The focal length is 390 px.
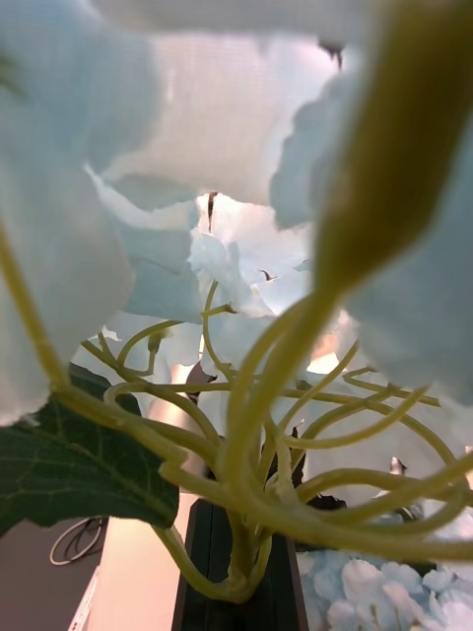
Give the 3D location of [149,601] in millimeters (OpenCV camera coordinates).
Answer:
(-105, 365, 490)

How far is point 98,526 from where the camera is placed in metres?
1.730

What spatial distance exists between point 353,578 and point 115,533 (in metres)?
0.416

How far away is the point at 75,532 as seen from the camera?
175.7 centimetres

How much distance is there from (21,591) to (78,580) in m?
0.293

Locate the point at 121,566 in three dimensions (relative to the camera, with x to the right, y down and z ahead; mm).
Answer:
(-159, 362, 556)

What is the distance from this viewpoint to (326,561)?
1.237 feet

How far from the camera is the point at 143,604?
19.31 inches

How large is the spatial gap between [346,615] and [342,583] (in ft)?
0.079

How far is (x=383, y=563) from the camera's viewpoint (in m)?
0.333

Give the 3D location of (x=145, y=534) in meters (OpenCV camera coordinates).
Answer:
(-0.132, 0.334, 0.589)

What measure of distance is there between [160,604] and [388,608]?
0.967 ft

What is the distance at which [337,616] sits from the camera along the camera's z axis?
13.52 inches

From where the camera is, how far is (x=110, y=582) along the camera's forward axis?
541 millimetres

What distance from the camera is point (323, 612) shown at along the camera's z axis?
0.352m

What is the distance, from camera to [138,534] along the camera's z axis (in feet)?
1.950
